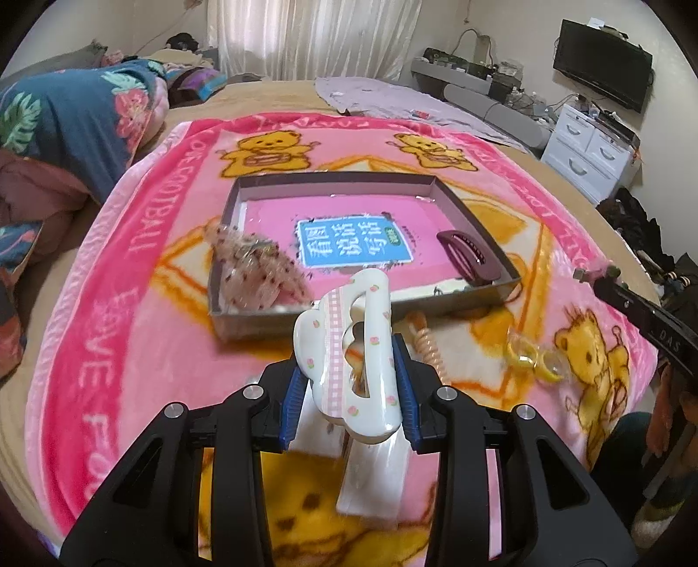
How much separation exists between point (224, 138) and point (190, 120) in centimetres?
36.9

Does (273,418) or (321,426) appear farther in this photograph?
(321,426)

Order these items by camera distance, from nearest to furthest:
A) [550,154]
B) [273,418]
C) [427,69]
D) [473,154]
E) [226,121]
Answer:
[273,418] < [226,121] < [473,154] < [550,154] < [427,69]

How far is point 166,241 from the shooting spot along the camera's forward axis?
282mm

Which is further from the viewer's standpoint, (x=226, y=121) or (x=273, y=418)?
(x=226, y=121)

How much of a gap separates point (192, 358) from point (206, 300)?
2.51 inches

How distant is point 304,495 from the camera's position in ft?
0.431

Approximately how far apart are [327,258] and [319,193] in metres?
0.134

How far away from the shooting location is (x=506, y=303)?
0.275 meters

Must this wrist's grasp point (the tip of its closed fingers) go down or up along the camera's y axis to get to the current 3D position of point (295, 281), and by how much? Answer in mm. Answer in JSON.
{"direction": "up", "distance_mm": 32}

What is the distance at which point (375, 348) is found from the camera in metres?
0.097

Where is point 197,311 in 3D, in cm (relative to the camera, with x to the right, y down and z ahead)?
(-14.2, 3.2, 22.5)

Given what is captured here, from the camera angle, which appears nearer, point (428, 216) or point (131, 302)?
point (131, 302)

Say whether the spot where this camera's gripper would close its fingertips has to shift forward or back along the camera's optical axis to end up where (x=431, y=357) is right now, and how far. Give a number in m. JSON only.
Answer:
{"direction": "forward", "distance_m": 0.069}

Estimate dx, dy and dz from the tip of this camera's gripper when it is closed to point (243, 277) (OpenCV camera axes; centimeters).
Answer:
(-7.9, -3.5, 6.3)

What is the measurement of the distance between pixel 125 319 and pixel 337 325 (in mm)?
243

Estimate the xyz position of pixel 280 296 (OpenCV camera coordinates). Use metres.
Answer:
(-0.057, 0.016, 0.221)

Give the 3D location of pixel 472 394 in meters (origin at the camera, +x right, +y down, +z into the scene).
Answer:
(0.104, 0.098, 0.192)

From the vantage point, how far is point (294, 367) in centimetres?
9.2

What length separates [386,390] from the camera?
85 millimetres

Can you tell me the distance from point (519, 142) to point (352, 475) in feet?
6.629

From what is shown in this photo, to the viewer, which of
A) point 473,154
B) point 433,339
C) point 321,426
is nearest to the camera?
point 321,426

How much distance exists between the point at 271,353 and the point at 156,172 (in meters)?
0.427

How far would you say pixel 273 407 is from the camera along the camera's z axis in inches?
2.87

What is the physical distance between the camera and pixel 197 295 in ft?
0.778

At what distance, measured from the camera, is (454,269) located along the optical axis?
0.974ft

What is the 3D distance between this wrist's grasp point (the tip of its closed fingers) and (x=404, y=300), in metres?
0.093
